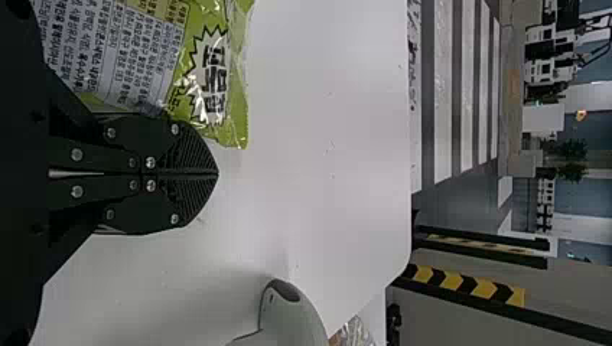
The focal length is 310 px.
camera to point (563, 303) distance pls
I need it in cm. about 171.9 centimetres
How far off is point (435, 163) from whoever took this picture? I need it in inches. about 114.3 inches
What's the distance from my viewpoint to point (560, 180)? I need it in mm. about 11343 millimetres
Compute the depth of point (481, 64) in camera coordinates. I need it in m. about 4.208 metres
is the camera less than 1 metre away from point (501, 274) no
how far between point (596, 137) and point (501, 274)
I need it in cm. about 1224.4 centimetres
